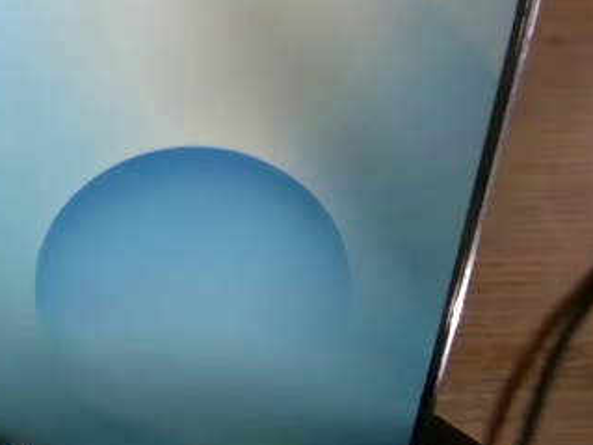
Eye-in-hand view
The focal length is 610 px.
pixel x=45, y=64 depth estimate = 2.5 in
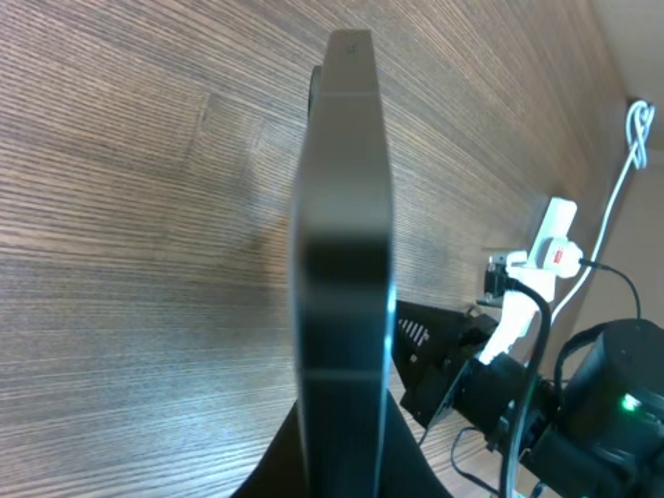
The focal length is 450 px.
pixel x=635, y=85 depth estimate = 26.2 in
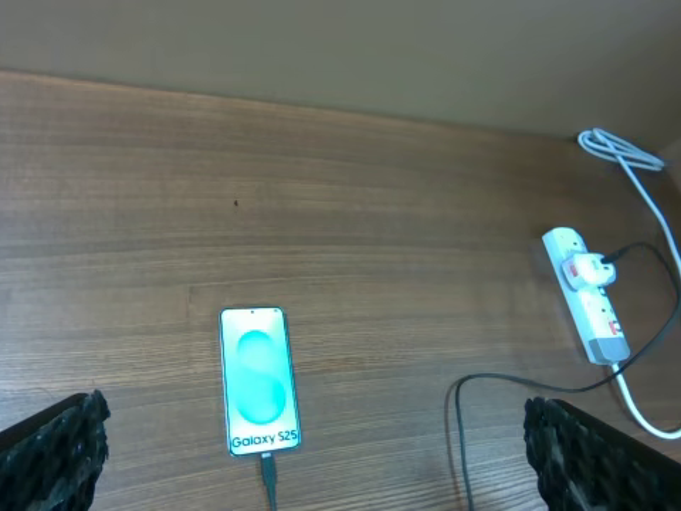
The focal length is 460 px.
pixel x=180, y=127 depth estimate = 22.6 in
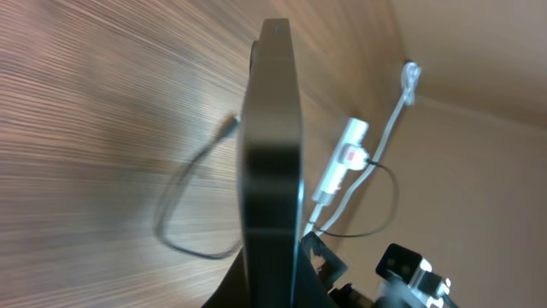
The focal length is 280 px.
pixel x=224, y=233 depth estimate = 15.9 in
